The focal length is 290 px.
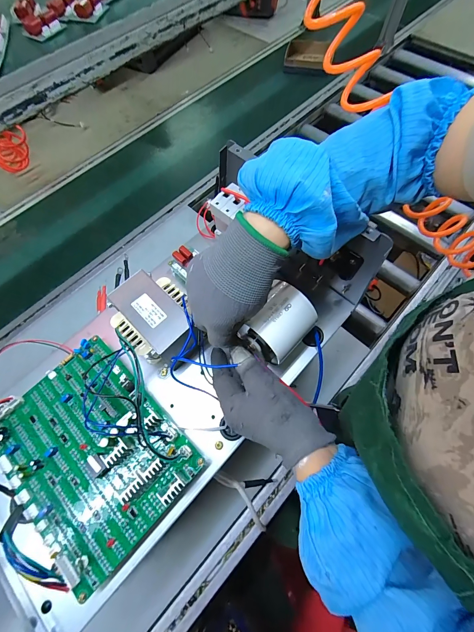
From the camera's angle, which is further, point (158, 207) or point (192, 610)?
point (158, 207)

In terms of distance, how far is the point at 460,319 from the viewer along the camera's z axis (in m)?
0.212

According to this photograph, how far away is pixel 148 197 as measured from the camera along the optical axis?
78.0 cm

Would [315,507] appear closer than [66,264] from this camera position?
Yes

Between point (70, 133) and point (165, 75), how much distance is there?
39.0 centimetres

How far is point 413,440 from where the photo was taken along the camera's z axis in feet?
0.710

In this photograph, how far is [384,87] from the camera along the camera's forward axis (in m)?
1.035

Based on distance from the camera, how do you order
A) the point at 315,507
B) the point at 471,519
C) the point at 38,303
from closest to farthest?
the point at 471,519
the point at 315,507
the point at 38,303

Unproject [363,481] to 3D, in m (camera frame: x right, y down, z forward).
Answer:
(0.106, 0.138, 0.258)

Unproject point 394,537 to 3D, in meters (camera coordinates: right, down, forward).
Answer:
(0.114, 0.161, 0.228)

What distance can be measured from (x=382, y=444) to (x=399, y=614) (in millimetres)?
105

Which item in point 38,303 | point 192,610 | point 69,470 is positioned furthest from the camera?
point 38,303

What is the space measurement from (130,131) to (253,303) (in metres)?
0.948

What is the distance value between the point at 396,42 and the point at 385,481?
5.119ft

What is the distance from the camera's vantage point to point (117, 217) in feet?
2.493

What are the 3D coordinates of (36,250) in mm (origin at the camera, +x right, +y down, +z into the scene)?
(-536, -180, 737)

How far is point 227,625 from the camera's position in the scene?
0.750m

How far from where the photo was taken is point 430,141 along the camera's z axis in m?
0.244

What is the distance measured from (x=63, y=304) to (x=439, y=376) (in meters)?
0.740

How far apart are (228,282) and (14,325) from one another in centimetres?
66.2

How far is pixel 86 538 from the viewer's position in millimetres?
300

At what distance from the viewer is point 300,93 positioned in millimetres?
955

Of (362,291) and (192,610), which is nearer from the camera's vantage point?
(362,291)
